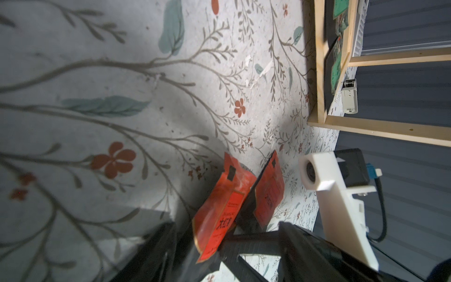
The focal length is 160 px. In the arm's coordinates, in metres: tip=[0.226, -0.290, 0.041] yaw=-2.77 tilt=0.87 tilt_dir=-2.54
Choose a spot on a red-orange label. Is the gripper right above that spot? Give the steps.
Red-orange label: pixel (231, 210)
Where the gripper would land: (212, 220)
Gap right in the image ≈ 0.020 m
Gap up in the image ≈ -0.006 m (measured in the arm's xy plane; from this camera angle, the point appears above the landing spot)
Image right, in the arm's axes = (cos(yaw), sin(yaw)) = (cos(-2.77), sin(-2.77)) = (-0.932, -0.363)
Image up, in the arm's axes = (-sin(yaw), cos(yaw)) = (0.363, -0.932)
Move = gap right * image right + gap up * image up = 0.020 * (-0.932, -0.363) + (-0.006) * (0.363, -0.932) = (-0.021, -0.002) m
Goal = tip + move = (0.226, -0.290) + (-0.021, -0.002) = (0.205, -0.292) m
Distance to move = sqrt((-0.021)^2 + (-0.002)^2) = 0.021 m
Lined up (within 0.02 m)? 0.021 >= 0.02, so no
